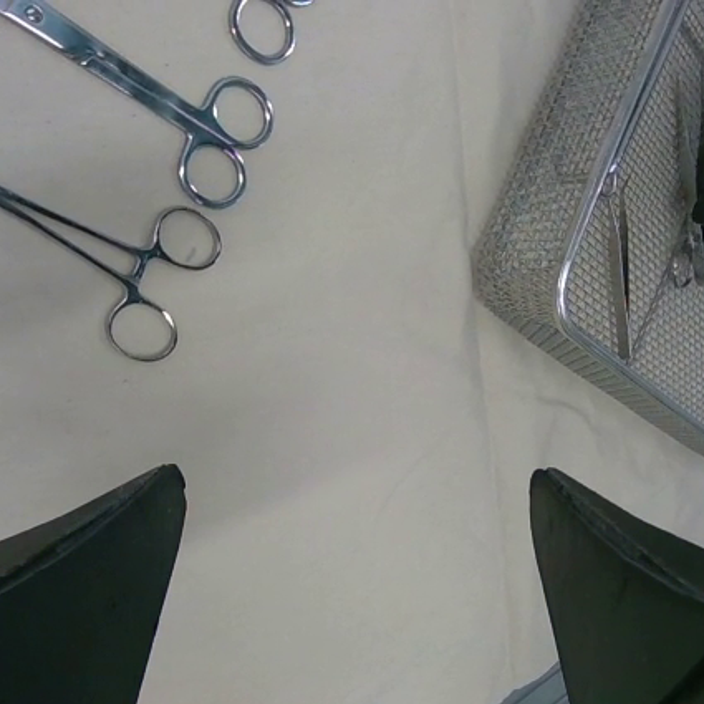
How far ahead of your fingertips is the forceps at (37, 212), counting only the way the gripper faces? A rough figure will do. 11 cm
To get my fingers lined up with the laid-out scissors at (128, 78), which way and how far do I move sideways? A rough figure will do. left 9 cm
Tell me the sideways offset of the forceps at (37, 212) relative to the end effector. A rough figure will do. left 12 cm
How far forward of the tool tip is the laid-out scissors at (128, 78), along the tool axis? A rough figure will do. 16 cm
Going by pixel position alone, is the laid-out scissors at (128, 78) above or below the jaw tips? above
